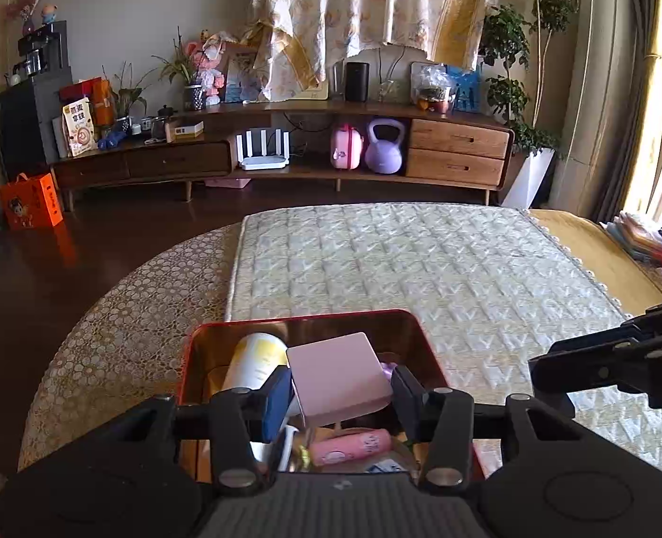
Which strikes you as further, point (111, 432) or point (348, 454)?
point (348, 454)

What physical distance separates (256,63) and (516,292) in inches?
65.15

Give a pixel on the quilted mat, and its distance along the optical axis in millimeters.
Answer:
(440, 267), 454 millimeters

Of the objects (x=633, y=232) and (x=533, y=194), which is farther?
(x=533, y=194)

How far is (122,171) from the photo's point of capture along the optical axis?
1595mm

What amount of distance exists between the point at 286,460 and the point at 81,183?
2.084 meters

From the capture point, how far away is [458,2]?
4.328 ft

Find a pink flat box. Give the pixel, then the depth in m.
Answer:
(340, 376), 0.156 m

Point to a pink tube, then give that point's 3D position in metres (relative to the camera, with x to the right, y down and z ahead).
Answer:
[350,447], at (0.012, 0.112, 0.203)

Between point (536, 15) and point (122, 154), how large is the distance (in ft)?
7.266

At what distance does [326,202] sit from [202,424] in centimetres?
168.5

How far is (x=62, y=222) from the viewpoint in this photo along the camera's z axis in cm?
164.3

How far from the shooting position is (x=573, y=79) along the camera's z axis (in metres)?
1.358

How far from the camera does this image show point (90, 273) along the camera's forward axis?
4.114ft

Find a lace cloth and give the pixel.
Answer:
[123, 304]

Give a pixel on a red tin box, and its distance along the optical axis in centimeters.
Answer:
(423, 338), 26.4 centimeters

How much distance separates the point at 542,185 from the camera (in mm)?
1721

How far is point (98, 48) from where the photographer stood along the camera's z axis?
4.816 feet

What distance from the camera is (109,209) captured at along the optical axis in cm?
170.7

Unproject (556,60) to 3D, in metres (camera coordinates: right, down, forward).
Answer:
(1.174, -1.132, 1.350)

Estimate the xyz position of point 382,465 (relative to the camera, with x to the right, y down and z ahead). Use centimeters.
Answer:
(3.1, 12.0, 19.2)

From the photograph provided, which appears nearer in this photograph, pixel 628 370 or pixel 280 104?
pixel 628 370

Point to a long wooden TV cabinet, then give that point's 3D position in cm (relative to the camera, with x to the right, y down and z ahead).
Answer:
(298, 153), at (-17.8, -62.7, 185.1)
